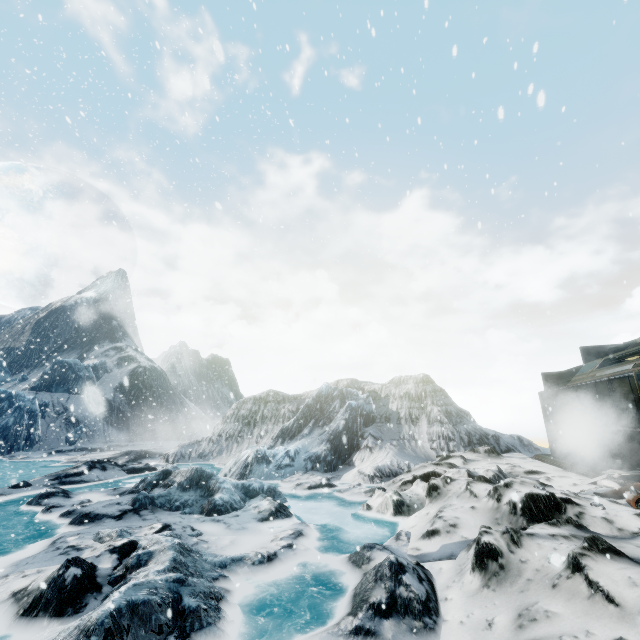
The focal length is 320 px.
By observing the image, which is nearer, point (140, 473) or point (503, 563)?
point (503, 563)

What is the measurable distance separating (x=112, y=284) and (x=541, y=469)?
249 ft

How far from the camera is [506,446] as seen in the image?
17531 millimetres

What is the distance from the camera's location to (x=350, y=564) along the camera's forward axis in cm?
620

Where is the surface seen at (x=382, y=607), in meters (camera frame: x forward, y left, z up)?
(4.48, -0.88, -4.03)

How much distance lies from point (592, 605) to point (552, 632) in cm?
58

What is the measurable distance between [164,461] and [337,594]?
782 inches

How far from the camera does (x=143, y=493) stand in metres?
9.77

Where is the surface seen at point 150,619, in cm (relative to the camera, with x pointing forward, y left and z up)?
(419, 222, -392)

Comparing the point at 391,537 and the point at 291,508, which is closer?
the point at 391,537

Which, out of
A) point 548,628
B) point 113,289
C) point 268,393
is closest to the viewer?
point 548,628

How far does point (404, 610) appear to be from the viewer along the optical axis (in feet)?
14.6

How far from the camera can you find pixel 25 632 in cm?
446

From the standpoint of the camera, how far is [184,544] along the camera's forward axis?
6297mm

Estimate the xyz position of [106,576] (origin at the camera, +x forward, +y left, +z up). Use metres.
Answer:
(5.44, 3.63, -4.36)

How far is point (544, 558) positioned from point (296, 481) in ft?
36.8

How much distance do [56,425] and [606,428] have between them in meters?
43.9

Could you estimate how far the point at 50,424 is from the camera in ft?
109

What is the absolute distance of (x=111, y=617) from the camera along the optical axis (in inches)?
157

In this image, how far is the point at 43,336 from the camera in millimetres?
51281

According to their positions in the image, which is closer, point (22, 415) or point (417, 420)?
point (417, 420)

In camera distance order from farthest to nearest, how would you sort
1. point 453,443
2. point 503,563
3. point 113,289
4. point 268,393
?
point 113,289
point 268,393
point 453,443
point 503,563

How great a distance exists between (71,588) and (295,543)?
13.5 ft
